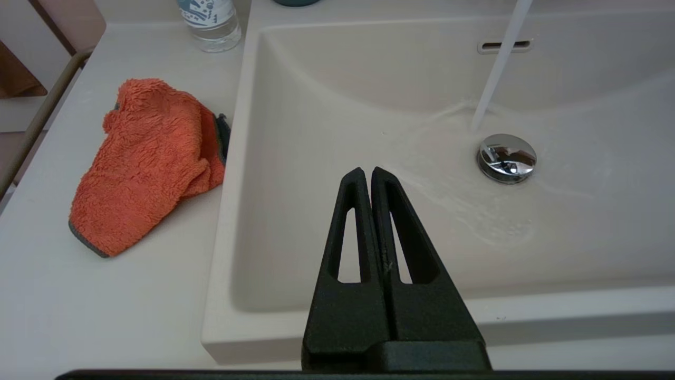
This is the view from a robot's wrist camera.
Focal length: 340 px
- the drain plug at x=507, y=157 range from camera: 16.6 in
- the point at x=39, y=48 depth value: 20.5 in
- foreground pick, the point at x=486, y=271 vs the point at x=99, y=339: the point at x=99, y=339
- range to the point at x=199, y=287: 11.2 in
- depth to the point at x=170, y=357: 10.0 in
